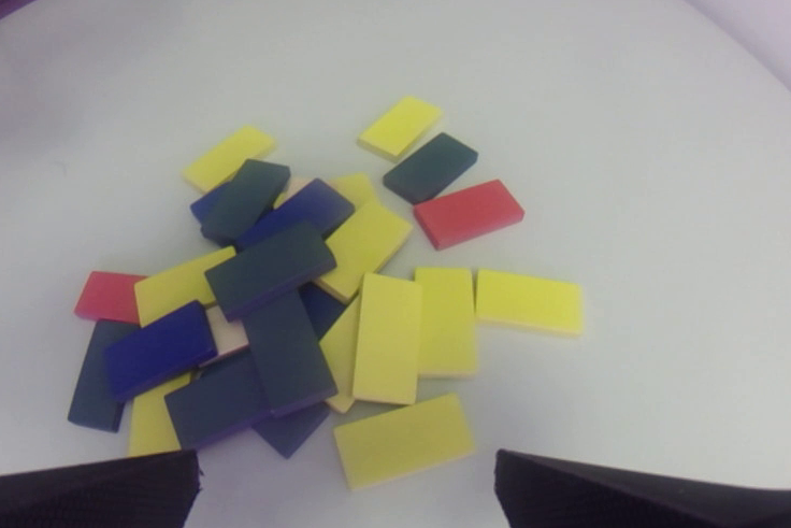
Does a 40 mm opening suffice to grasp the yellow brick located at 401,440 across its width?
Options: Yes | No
Yes
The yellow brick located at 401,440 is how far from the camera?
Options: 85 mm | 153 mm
153 mm
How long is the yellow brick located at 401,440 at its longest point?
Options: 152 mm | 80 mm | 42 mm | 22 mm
42 mm
